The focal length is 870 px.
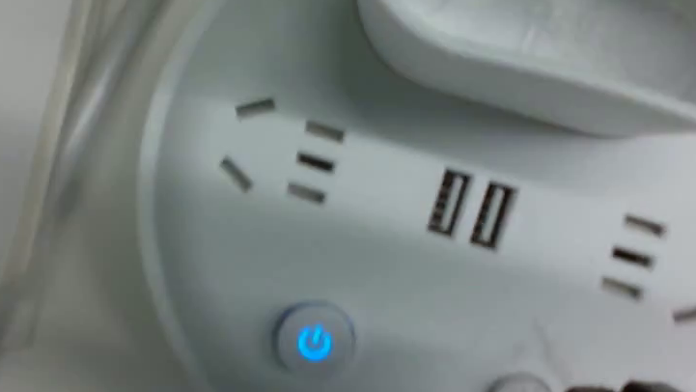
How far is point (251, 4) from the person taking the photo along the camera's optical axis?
6.66 inches

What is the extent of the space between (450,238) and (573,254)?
24mm

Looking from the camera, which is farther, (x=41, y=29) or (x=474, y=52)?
(x=41, y=29)

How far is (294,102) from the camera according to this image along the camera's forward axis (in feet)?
0.56

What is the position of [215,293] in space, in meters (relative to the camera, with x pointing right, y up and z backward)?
(-0.026, -0.019, -0.173)

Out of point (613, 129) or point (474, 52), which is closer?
point (474, 52)

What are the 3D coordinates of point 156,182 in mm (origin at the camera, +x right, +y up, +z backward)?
(-38, 3, -174)

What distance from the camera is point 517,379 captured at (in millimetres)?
171

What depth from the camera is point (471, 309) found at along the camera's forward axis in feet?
0.56

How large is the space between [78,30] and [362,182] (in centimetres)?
6.1

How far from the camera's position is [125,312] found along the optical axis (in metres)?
0.20

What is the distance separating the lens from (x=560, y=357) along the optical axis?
17.3cm

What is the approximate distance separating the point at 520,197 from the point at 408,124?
26mm

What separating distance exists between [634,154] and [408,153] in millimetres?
42

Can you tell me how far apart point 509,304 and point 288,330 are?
4.3cm

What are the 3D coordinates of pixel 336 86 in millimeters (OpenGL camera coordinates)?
(-2, 21, -169)

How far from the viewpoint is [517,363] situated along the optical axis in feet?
0.57

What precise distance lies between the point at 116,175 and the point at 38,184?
3.3 cm

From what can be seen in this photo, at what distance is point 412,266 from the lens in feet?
0.56

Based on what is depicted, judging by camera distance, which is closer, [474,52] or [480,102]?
[474,52]

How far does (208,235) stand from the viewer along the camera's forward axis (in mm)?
172
